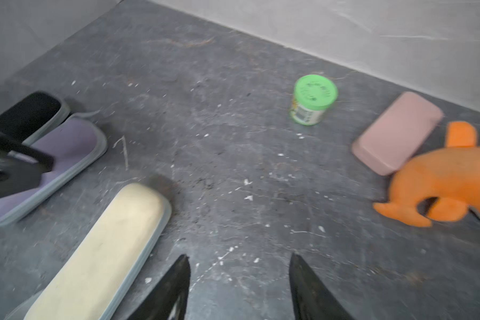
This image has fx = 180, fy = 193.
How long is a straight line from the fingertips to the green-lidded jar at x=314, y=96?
277 mm

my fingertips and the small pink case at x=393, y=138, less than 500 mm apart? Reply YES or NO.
YES

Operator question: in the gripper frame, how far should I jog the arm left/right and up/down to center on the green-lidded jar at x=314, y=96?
Right by 117 mm and up by 45 mm

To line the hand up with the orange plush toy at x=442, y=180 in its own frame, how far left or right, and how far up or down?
Right by 258 mm and down by 38 mm

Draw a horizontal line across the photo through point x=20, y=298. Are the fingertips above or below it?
Above

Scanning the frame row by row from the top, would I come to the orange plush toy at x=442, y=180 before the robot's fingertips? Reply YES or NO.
YES

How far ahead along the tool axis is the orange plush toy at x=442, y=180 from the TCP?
136 mm

